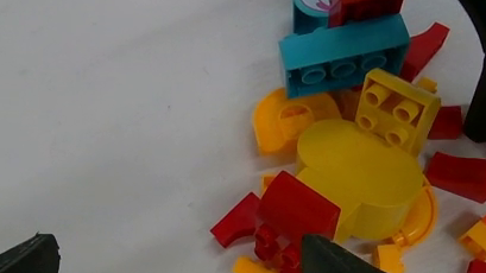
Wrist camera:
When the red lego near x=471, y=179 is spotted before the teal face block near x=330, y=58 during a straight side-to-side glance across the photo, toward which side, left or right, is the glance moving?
left
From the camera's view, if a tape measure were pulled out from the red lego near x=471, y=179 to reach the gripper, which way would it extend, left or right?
left
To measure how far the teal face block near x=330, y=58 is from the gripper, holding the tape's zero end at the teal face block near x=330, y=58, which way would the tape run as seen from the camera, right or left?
left
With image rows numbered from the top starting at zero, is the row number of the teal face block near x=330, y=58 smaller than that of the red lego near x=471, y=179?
yes
